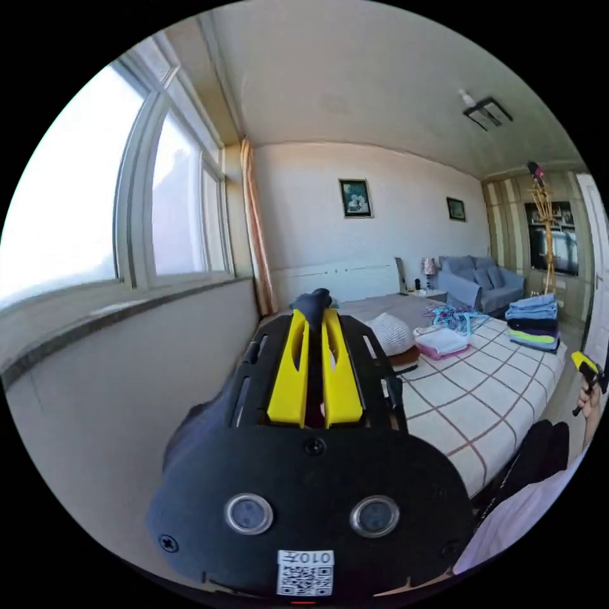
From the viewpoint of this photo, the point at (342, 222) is 2.54 m away.
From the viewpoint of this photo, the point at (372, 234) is 2.60 m away.
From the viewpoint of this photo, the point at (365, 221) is 2.55 m away.
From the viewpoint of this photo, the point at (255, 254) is 2.13 m away.
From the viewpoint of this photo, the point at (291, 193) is 2.37 m away.
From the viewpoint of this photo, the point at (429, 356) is 0.90 m away.
